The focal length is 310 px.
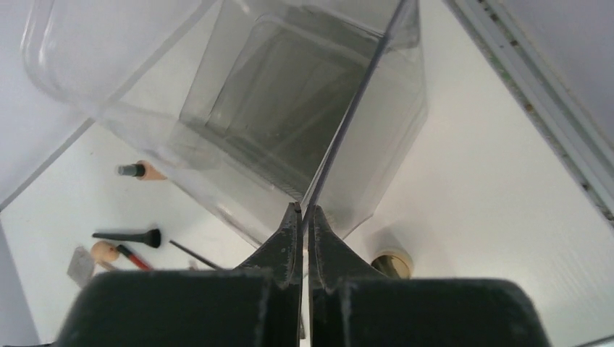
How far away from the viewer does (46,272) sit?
737 mm

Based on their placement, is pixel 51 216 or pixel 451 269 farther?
pixel 51 216

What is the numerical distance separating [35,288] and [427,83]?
0.979 m

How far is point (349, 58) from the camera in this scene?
0.434 meters

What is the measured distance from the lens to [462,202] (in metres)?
0.410

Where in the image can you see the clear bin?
(240, 95)

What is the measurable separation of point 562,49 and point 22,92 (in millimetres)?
845

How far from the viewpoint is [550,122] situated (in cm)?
39.4

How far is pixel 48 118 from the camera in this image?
2.106 ft

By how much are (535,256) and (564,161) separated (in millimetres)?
123

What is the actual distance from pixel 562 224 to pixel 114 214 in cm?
76.6

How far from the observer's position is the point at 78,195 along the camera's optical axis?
0.694 meters

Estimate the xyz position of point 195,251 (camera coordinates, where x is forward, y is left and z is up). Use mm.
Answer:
(573, 211, -144)

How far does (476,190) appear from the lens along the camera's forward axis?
40.4cm

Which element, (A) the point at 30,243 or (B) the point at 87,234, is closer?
(B) the point at 87,234

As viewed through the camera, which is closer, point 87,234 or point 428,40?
point 428,40

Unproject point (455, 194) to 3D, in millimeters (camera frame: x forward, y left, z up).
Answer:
(414, -193, -28)

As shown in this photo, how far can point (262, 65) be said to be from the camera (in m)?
0.456
